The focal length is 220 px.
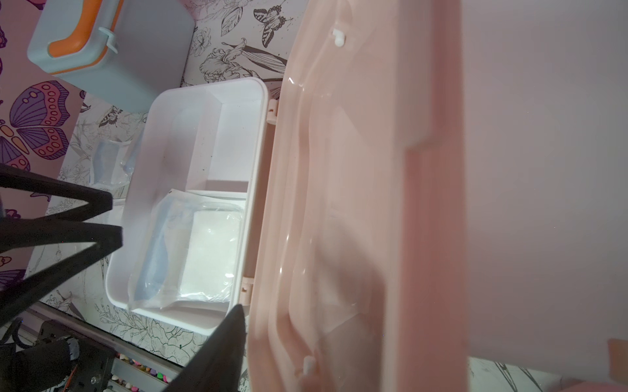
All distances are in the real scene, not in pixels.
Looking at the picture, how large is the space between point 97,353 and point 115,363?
0.113 feet

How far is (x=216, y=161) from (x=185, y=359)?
11.14 inches

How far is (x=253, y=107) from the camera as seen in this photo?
0.235 m

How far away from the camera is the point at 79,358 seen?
369 mm

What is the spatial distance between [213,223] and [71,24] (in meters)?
0.364

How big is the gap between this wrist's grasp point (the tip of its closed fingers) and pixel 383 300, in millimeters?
45

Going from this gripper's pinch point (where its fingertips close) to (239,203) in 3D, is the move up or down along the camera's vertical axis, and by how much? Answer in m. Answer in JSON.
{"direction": "up", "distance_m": 0.041}

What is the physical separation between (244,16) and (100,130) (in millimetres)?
413

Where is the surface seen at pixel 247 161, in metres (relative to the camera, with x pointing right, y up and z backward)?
(-0.061, 0.029, -0.222)

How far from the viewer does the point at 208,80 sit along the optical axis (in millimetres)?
429

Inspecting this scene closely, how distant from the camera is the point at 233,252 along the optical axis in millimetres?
204

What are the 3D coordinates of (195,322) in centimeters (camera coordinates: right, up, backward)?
(-9.1, -9.9, -17.9)

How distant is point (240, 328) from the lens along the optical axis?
8.7 centimetres

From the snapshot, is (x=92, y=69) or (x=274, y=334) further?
(x=92, y=69)

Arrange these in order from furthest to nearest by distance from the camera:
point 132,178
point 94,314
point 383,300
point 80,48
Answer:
point 94,314 > point 80,48 > point 132,178 > point 383,300

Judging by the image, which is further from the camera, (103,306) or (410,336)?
(103,306)

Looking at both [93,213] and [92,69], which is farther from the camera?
[92,69]

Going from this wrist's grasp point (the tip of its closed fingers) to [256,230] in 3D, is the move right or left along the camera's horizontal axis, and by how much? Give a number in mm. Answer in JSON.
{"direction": "left", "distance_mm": 43}

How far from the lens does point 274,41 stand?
396 mm

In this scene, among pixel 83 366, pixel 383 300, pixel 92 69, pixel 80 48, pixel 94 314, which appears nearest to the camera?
pixel 383 300

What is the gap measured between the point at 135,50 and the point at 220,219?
13.57 inches

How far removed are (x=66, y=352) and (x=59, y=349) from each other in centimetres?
1.2

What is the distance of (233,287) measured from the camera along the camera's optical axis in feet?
0.564

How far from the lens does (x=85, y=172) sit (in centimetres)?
49.8

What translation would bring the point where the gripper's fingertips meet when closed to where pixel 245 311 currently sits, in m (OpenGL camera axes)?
(-0.049, -0.036, -0.076)

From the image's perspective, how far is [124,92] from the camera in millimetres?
402

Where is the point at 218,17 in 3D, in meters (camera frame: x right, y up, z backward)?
(-0.186, 0.341, -0.460)
